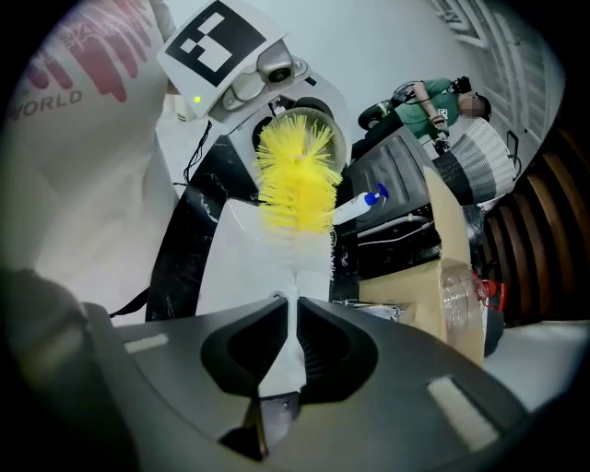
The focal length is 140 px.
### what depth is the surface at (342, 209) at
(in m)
0.378 metres.

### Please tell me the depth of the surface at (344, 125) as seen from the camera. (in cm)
I'd estimate 12.0 centimetres.

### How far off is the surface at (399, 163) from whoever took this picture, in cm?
Looks like 56.3 centimetres.

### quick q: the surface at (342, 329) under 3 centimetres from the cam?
no

